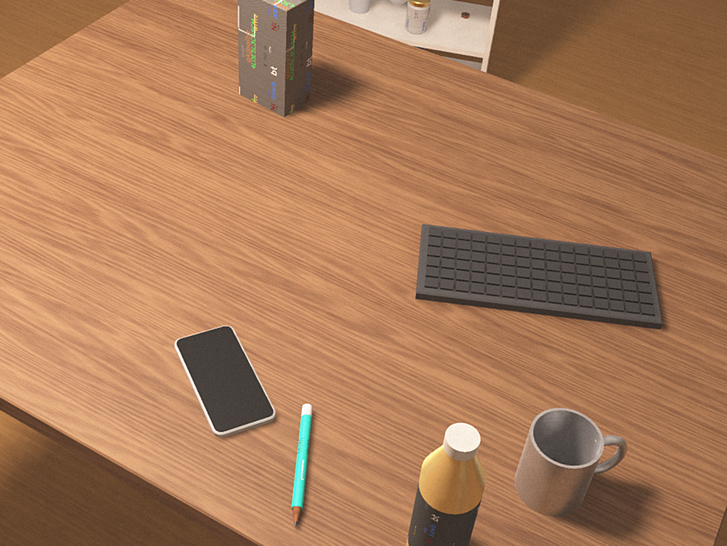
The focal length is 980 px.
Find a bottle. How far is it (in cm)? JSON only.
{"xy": [449, 491], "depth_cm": 84.6}
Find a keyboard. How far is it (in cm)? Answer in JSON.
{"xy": [537, 276], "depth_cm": 122.3}
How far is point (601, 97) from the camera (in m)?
3.02
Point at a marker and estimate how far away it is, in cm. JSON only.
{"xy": [302, 462], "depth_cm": 100.4}
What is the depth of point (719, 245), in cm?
132.0
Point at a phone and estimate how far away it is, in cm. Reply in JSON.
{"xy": [224, 381], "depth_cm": 107.7}
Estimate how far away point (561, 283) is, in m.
1.22
